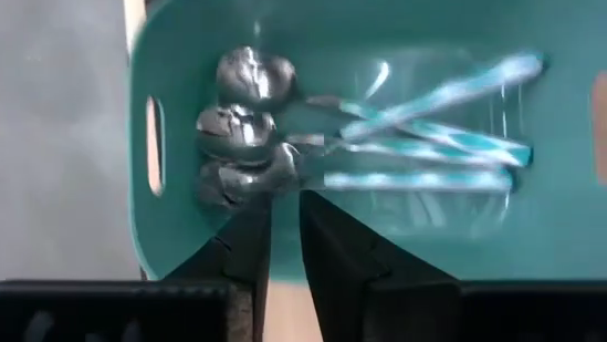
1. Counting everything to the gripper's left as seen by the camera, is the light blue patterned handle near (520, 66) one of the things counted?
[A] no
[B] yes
A
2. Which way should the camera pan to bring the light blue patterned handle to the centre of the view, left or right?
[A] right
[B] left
A
